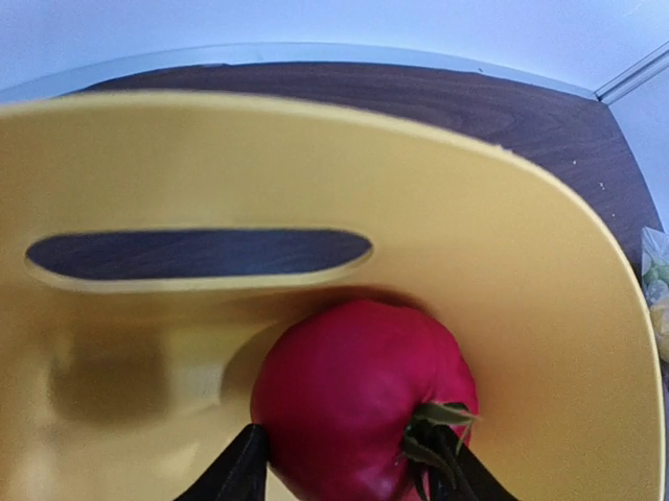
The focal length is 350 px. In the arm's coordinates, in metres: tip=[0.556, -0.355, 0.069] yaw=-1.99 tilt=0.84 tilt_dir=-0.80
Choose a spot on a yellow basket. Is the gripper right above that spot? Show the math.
Yellow basket: at (127, 376)
Going straight down, the gripper lands at: (346, 443)
Error right in the picture ≈ -0.073 m
Error up in the picture ≈ 0.014 m
Picture right, in the arm's axes = (cos(yaw), sin(yaw)) = (cos(-1.99), sin(-1.99)) = (-0.407, -0.913)
Picture up, in the arm's axes = (-sin(yaw), cos(yaw)) = (0.913, -0.407)
Move = error right * picture right + error up * picture up = -0.073 * (-0.407, -0.913) + 0.014 * (0.913, -0.407) = (0.042, 0.061) m
New position = tip + move = (0.556, -0.355) + (0.042, 0.061) = (0.598, -0.294) m
Distance to move = sqrt(0.042^2 + 0.061^2) = 0.074 m
Lined up (within 0.02 m)? 0.074 >= 0.02, so no
